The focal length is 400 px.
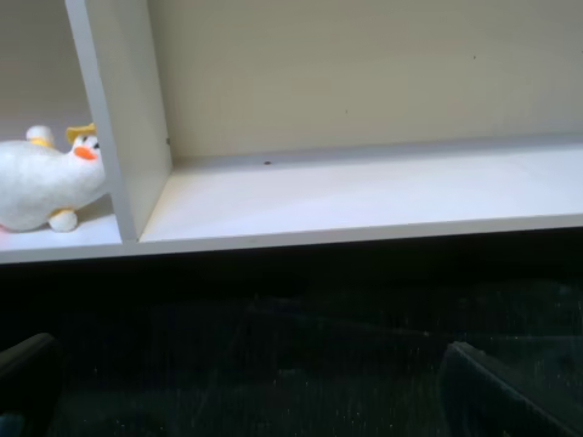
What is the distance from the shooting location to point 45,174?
0.306 metres

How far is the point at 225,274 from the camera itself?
0.419m

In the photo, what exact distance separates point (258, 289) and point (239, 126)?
195mm

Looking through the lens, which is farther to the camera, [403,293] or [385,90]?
[385,90]

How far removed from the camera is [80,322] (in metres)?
0.355

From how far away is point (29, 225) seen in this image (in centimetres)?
31.7

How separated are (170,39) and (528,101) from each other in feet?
1.367

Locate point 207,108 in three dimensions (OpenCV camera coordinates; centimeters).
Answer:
(-9.8, -12.7, 45.2)

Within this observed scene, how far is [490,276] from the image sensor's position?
407 millimetres

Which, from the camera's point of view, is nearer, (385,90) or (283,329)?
(283,329)

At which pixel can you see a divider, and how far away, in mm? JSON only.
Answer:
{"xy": [113, 121], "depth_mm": 271}

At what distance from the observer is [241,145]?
478 millimetres

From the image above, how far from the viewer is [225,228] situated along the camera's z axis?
321mm

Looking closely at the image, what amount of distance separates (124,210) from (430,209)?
248 mm

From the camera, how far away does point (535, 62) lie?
476mm

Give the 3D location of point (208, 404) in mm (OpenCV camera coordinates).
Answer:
(-60, 133, 277)

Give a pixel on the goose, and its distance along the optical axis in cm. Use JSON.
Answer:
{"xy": [34, 188], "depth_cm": 30.5}

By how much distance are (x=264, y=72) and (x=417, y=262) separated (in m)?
0.264

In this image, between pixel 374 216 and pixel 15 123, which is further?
pixel 15 123
